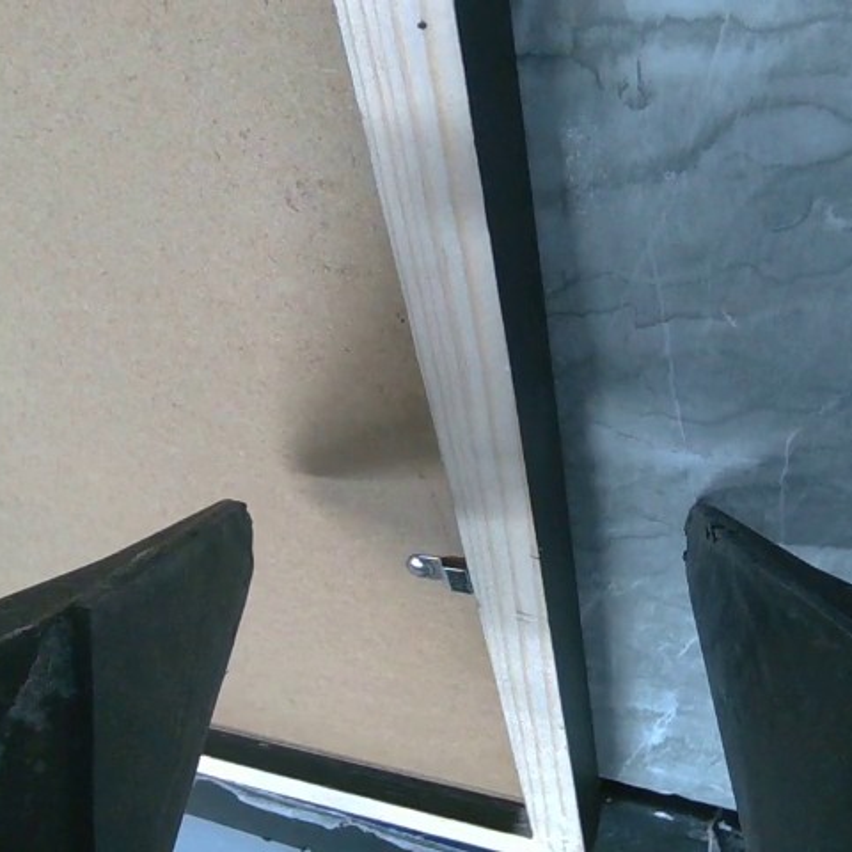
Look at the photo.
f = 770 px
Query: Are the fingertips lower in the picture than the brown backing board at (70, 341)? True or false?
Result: True.
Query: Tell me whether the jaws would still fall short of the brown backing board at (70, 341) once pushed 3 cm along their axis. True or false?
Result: True.
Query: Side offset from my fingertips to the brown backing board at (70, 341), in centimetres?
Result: Left by 9.3 cm.
